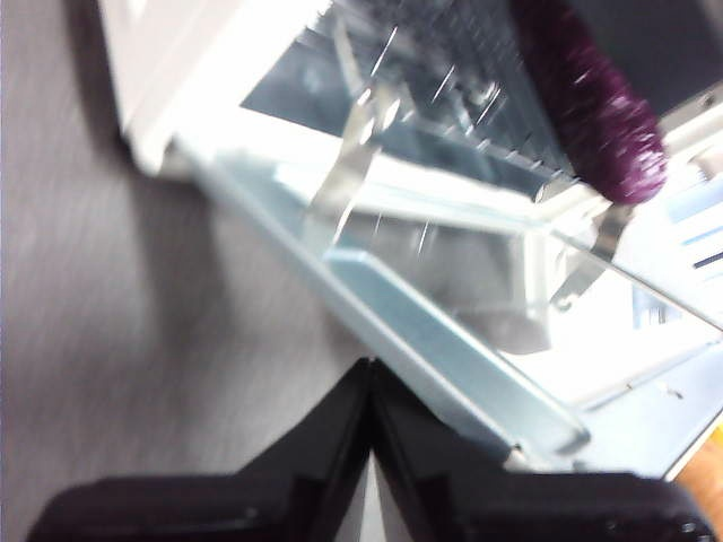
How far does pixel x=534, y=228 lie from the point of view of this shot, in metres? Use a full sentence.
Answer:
In camera coordinates, pixel x=534, y=228 has a depth of 0.395 m.
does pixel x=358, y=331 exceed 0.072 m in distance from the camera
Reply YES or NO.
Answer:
YES.
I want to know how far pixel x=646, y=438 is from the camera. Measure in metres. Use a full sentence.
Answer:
Measured from the camera, pixel x=646, y=438 is 0.146 m away.
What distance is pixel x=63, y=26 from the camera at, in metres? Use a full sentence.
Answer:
From the lens, pixel x=63, y=26 is about 0.211 m away.
